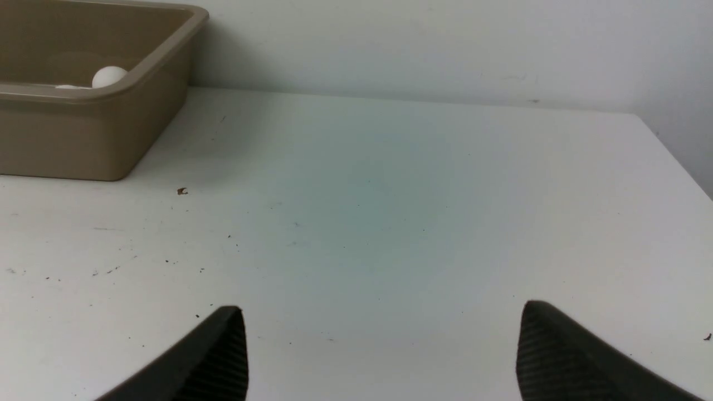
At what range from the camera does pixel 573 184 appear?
453 millimetres

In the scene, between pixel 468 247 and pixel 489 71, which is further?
pixel 489 71

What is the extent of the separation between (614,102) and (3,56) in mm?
682

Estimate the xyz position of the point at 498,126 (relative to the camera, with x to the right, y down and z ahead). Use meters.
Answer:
(0.139, -0.089, 0.538)

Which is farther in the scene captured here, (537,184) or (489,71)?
(489,71)

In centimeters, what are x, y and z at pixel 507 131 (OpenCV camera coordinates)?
(14.6, -8.2, 52.9)

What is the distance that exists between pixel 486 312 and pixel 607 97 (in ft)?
1.25

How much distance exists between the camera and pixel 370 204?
415mm

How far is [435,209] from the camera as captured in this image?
0.41m

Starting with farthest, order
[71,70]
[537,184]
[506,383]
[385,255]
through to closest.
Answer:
[71,70]
[537,184]
[385,255]
[506,383]

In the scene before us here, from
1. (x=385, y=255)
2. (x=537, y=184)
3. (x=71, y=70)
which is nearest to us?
(x=385, y=255)

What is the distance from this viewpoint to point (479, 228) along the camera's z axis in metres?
0.40

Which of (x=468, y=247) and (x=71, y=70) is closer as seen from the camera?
(x=468, y=247)

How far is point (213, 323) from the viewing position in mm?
103

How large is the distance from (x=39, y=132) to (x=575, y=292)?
0.41m

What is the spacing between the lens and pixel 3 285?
325mm

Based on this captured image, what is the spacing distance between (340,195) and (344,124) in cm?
13.1

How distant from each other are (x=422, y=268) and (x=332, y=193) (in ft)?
0.37

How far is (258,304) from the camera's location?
0.32m

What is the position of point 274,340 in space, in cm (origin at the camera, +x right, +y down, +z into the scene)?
(-5.5, 7.8, 30.0)

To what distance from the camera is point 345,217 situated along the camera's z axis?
40.0 centimetres

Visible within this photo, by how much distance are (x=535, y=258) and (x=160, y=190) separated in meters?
0.30

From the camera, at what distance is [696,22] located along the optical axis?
52.6cm
